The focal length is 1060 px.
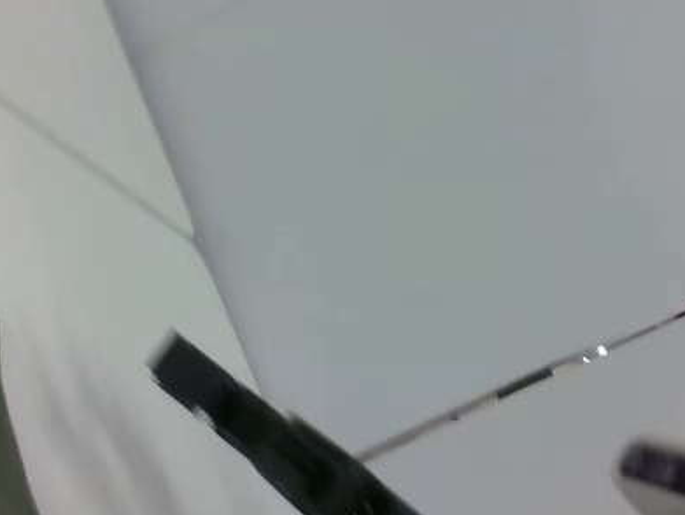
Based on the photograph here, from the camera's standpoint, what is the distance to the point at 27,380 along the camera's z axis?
40.3cm

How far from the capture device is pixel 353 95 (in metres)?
0.799

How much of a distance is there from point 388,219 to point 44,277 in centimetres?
34.9

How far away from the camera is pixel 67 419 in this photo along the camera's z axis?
423mm

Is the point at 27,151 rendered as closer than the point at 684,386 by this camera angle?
Yes

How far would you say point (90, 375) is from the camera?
1.538ft

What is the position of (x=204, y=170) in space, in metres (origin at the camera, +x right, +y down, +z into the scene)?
(-0.106, -0.067, 0.814)

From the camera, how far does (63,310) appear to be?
0.474 m

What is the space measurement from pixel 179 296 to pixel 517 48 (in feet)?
1.003

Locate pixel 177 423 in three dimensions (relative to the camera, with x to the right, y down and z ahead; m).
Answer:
(-0.086, 0.087, 0.556)

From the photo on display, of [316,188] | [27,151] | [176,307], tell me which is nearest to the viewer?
[27,151]

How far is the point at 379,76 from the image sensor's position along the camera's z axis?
797 mm

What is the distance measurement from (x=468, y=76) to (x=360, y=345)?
0.211 m

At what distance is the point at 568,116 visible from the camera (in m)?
0.761

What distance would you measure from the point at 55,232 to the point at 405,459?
332 millimetres

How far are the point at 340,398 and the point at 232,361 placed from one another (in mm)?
84

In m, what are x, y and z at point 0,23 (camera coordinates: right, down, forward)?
(-0.186, -0.128, 0.569)

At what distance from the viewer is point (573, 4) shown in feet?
2.541

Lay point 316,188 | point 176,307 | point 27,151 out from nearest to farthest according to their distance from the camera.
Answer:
point 27,151 → point 176,307 → point 316,188

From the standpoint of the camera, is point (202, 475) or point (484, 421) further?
point (484, 421)

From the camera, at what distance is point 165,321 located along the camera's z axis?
0.621 meters

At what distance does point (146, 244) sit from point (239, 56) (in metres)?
0.225

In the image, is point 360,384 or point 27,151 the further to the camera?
point 360,384
